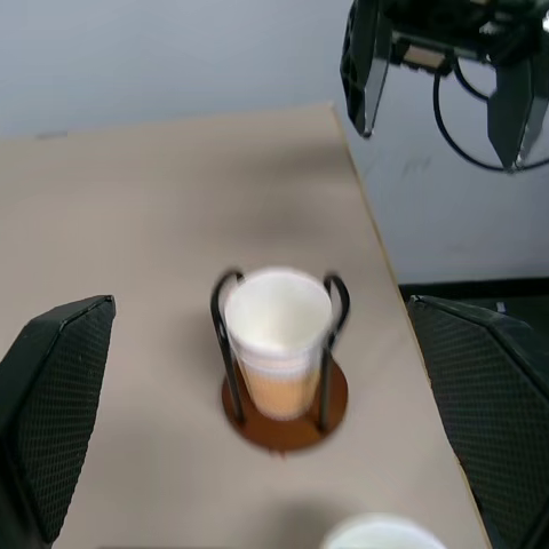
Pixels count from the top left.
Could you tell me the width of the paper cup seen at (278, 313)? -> about 0.062 meters
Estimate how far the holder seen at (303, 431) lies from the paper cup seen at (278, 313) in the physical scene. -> about 0.106 meters
